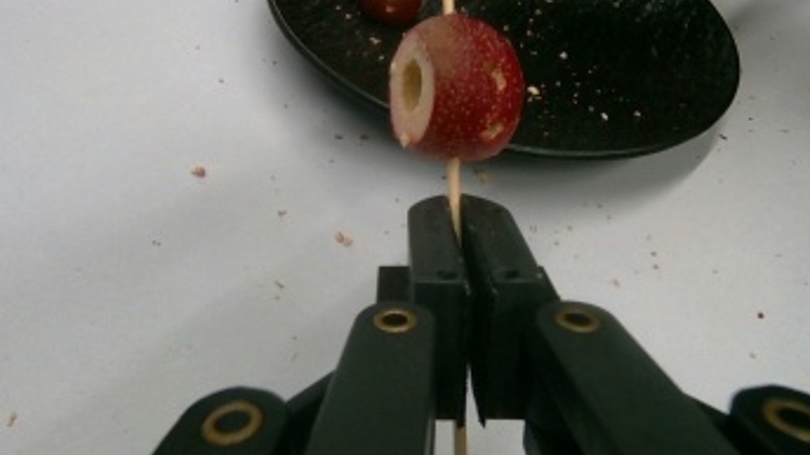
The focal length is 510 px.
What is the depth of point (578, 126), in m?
0.185
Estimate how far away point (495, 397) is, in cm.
7.6
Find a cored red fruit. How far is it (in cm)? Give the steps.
Pixel: (457, 81)
Endpoints: (456, 15), (456, 156)
Apparent size = 156 − 15 = 141 px
Actual size ≈ 2.3 cm
Depth = focal length × actual size / apparent size = 510 × 2.3 / 141 = 8.3 cm
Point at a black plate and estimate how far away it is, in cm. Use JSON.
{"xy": [618, 31], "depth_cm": 24.0}
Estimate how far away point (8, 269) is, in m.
0.141
